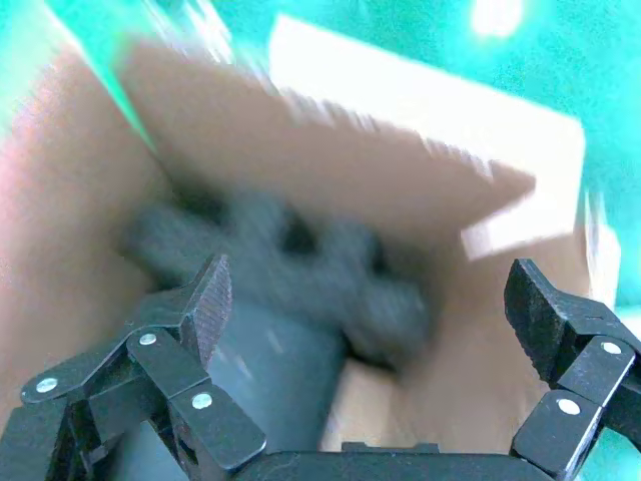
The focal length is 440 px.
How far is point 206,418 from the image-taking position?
0.259 feet

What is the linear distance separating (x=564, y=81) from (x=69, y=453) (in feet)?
1.794

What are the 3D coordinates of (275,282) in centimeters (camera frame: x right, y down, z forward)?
(-3.4, 3.3, 34.4)

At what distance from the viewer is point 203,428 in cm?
7.7

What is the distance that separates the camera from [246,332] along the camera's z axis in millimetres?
394

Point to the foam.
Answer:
(317, 261)

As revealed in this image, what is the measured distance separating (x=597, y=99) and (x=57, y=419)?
22.12 inches

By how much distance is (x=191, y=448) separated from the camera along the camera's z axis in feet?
0.261

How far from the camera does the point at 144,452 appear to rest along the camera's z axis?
1.178 ft

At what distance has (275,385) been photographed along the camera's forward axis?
1.280 feet

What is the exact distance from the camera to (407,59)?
18.11 inches

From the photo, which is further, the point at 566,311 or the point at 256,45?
the point at 256,45

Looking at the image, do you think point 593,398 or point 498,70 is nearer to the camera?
point 593,398

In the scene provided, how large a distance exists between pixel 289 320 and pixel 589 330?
309 millimetres

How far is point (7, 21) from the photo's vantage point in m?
0.431

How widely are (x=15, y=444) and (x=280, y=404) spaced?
1.088 ft

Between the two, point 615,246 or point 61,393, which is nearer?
point 61,393

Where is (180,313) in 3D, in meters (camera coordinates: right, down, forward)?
(-0.036, 0.019, 0.113)
